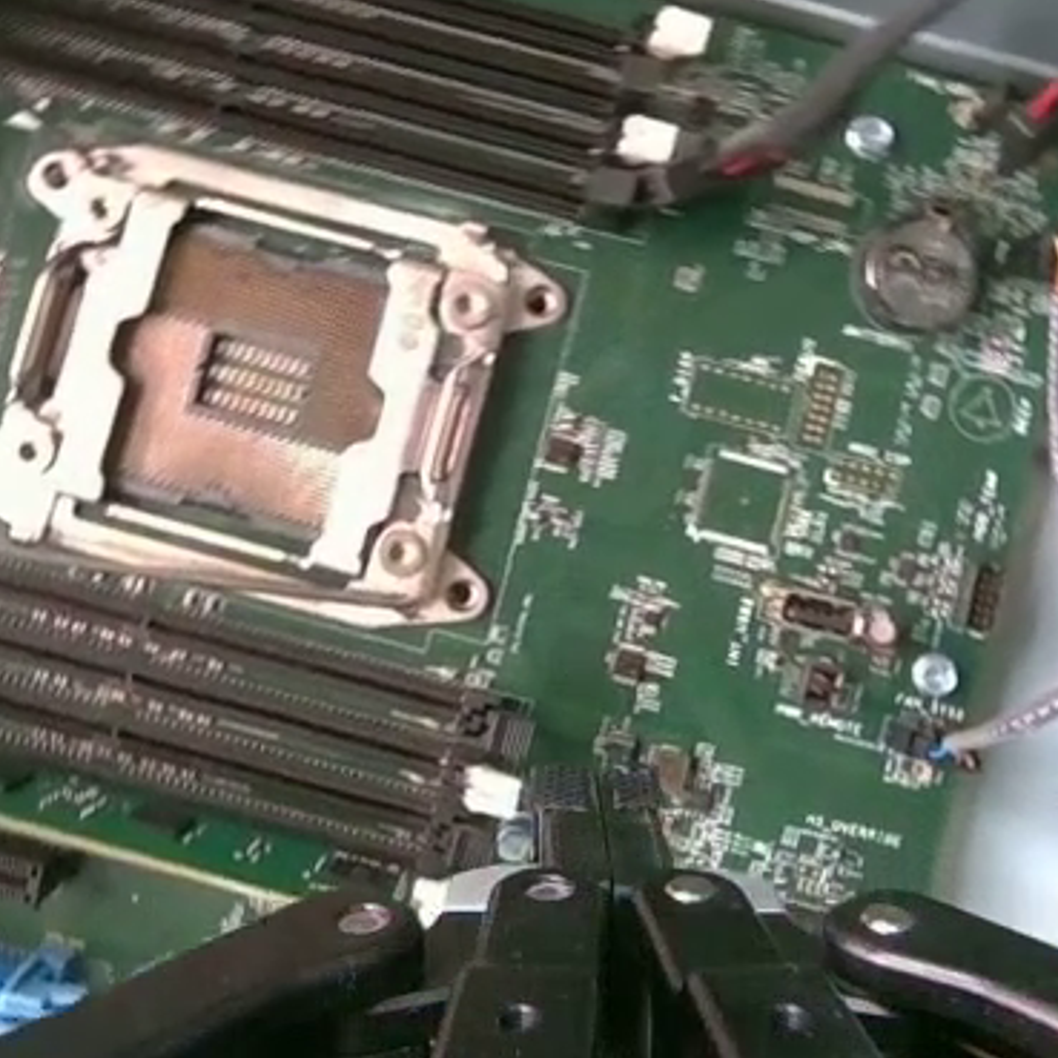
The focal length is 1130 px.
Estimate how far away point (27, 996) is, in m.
0.190
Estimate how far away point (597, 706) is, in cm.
20.8
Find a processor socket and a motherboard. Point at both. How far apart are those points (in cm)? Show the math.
Processor socket: pixel (253, 362), depth ≈ 21.0 cm
Motherboard: pixel (210, 434), depth ≈ 20.8 cm
Offset in the image plane ≈ 1.5 cm
Depth offset = 21.0 − 20.8 = 0.2 cm
Total distance = √(offset in the image plane² + depth offset²) = √(1.5² + 0.2²) = 1.5 cm
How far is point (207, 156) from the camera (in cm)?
21.3
